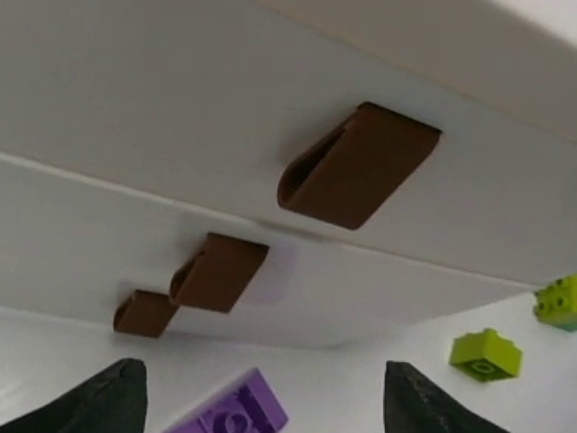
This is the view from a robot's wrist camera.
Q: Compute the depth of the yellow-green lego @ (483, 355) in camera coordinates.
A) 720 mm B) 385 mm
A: B)
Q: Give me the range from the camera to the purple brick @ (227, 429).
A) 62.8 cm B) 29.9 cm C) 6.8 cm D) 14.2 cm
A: B)
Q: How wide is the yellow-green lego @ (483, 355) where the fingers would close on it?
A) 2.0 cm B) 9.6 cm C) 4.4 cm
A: C)
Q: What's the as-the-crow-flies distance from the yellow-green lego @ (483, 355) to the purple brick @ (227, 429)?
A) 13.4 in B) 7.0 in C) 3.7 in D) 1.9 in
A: B)
